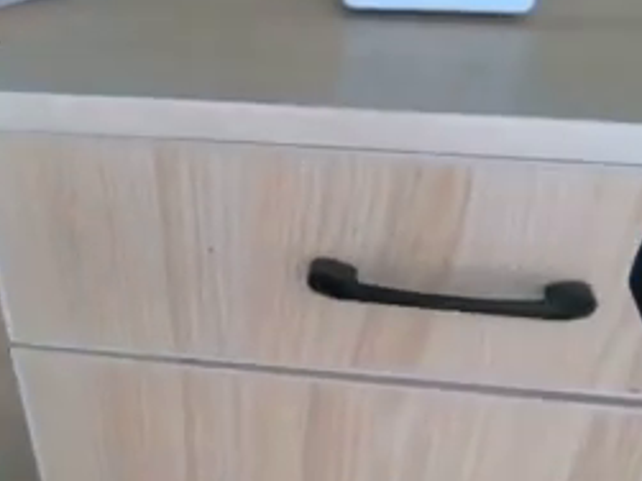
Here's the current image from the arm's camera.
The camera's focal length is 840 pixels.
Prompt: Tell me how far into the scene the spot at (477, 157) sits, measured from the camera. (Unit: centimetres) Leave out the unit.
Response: 35.3

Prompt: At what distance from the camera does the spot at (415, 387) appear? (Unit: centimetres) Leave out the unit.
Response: 42.2

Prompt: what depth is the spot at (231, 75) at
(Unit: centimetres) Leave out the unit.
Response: 36.4

